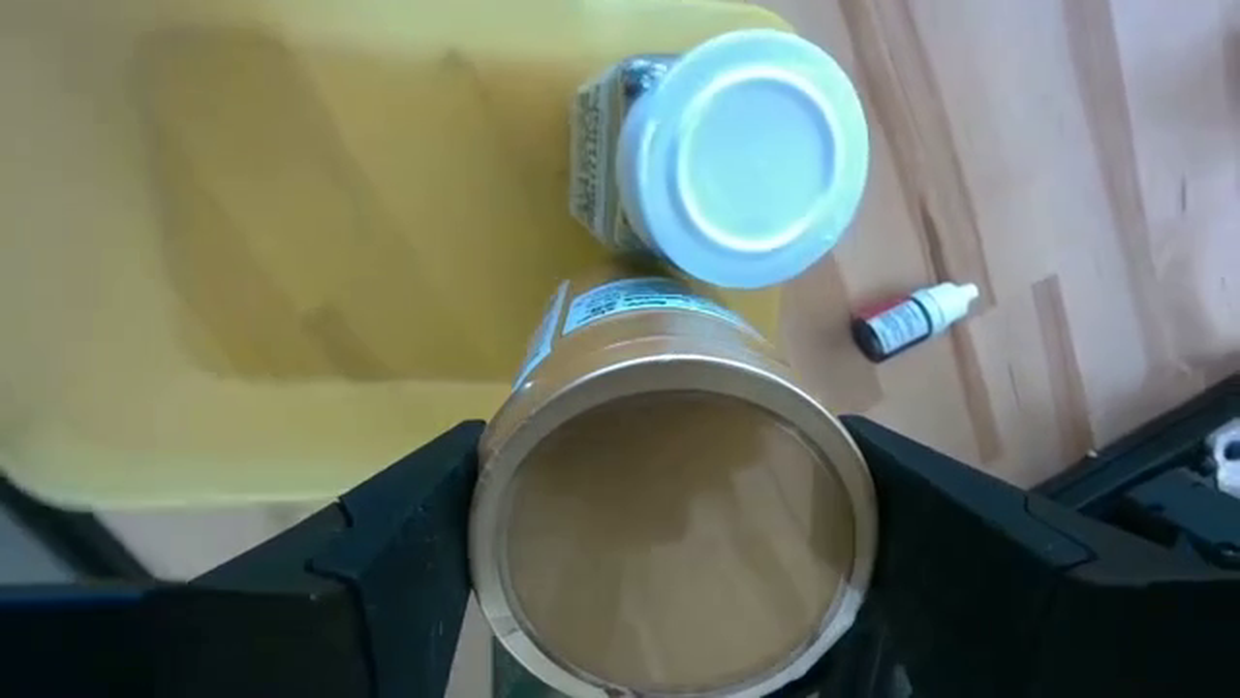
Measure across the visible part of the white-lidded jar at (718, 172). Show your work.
Real span: about 4.4 cm
Edge pixels: (718, 37), (718, 284)
Apparent span = 284 - 37 = 247 px
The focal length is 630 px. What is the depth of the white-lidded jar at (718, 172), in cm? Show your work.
Depth = focal length * real span / apparent span = 630 * 4.4 / 247 = 11.2 cm
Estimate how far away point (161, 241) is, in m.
0.194
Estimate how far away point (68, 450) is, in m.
0.206
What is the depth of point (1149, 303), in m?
0.270
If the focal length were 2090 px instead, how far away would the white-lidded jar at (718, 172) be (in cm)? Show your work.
Depth = focal length * real span / apparent span = 2090 * 4.4 / 247 = 37.2 cm
